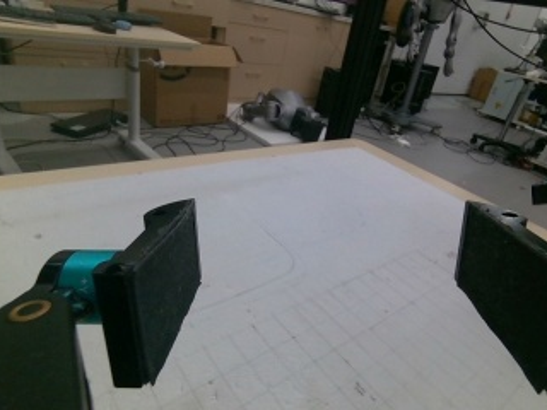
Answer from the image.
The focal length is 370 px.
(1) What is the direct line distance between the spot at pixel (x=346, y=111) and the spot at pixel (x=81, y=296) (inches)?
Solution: 58.5
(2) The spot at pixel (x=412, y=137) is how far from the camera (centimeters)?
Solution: 324.2
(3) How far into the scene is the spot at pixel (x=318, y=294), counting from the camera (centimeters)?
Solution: 31.3
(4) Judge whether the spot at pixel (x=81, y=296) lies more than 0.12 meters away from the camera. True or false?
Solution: False
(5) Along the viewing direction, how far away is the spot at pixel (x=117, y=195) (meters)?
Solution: 0.400
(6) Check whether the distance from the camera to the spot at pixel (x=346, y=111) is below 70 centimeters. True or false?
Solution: False
